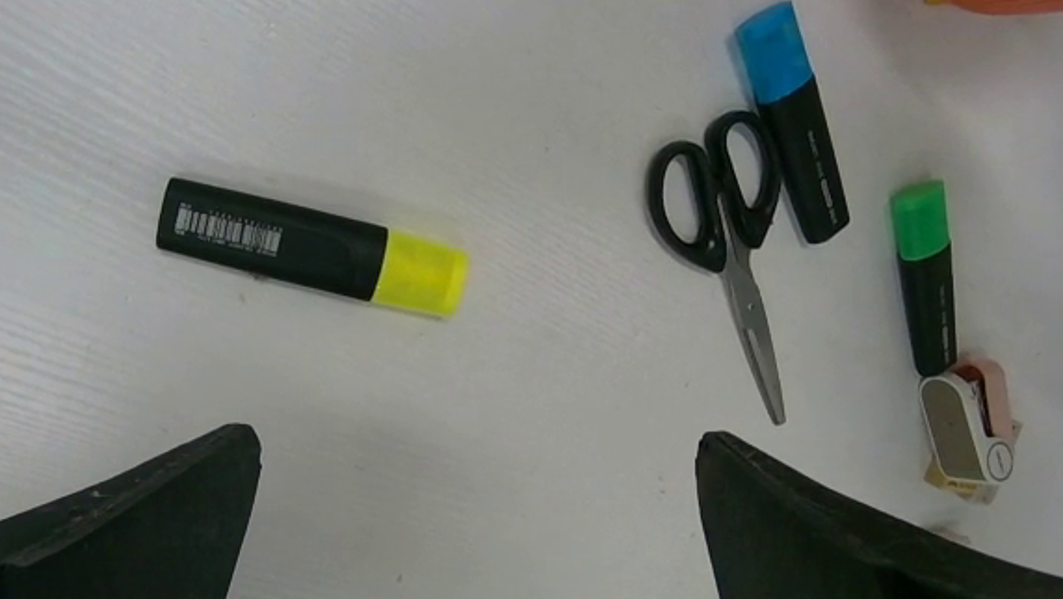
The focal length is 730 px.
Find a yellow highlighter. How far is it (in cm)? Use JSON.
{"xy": [331, 253], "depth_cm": 24.9}
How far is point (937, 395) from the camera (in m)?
0.391
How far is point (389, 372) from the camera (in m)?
0.284
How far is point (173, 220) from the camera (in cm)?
23.1
